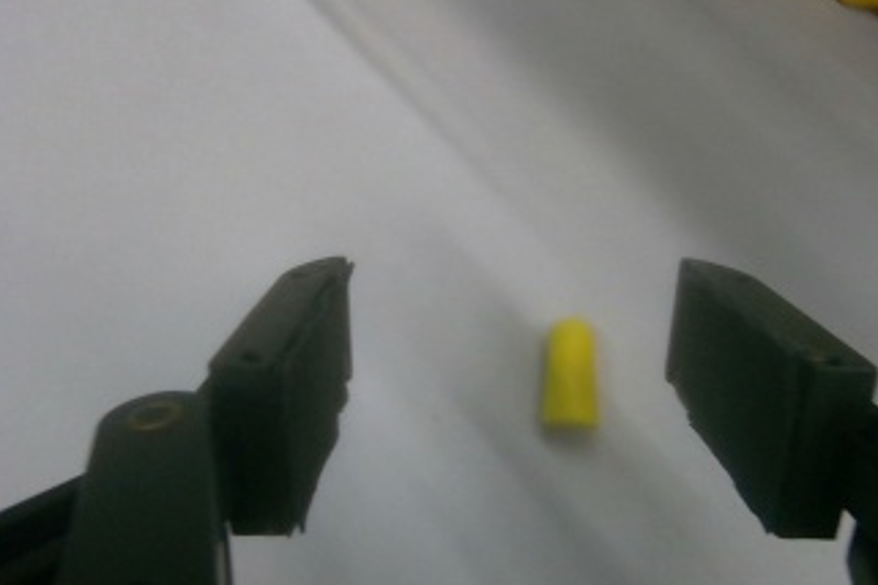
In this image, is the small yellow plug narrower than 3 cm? Yes
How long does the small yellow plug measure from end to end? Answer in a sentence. That's around 2.7 cm.
